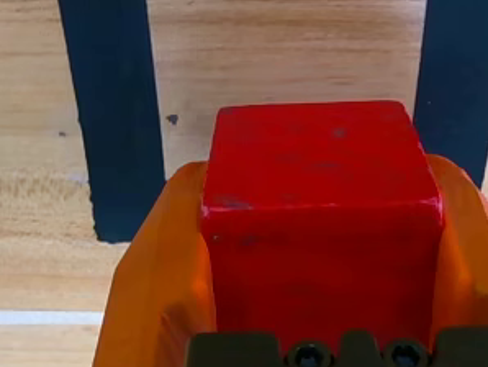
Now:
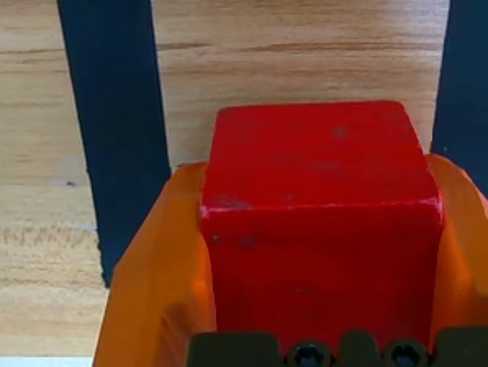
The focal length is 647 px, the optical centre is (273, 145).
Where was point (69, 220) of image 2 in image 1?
[61, 171]
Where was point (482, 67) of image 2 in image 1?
[465, 18]
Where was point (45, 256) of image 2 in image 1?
[38, 208]
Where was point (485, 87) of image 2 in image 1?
[468, 38]
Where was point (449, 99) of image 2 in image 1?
[433, 50]
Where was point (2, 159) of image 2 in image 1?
out of view
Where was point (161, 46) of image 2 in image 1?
out of view
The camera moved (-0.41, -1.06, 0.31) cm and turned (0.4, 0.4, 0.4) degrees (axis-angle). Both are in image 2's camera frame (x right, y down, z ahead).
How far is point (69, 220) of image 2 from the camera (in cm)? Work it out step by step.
In image 1: (61, 171)
Lens distortion: small
Corrected for the turn = (61, 171) rotated by (-0.4, -0.4, -0.4) degrees = (56, 177)
Shift in y = 177 - 220 = -43 px
Pixels from centre = 177 - 145 = 32 px
Depth = (focal length · move down - pixels from centre · move ahead) / shift = (647 · (-1.06) - 32 · 0.31) / (-43) = (-685.82 - 9.92) / (-43) = -695.74 / (-43) = 16.2 cm
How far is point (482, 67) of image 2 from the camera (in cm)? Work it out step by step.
In image 1: (465, 18)
Lens distortion: small
Corrected for the turn = (465, 18) rotated by (-0.4, -0.4, -0.4) degrees = (459, 22)
Shift in y = 22 - 67 = -45 px
Pixels from centre = 22 - 145 = -123 px
Depth = (focal length · move down - pixels from centre · move ahead) / shift = (647 · (-1.06) - (-123) · 0.31) / (-45) = (-685.82 - (-38.13)) / (-45) = -647.69 / (-45) = 14.4 cm
